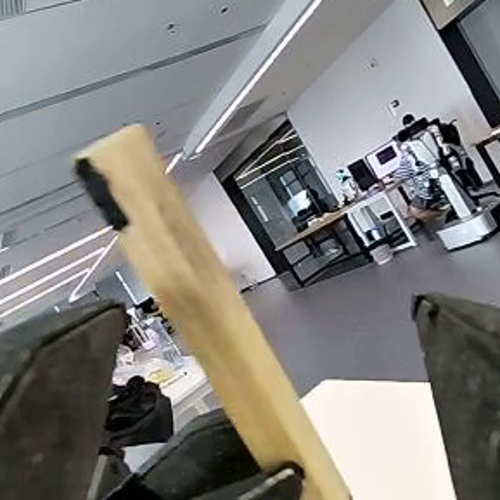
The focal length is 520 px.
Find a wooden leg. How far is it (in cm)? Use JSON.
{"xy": [121, 170], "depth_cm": 10.7}
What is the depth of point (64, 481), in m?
0.074
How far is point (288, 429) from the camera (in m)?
0.129
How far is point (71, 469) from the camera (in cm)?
7.6
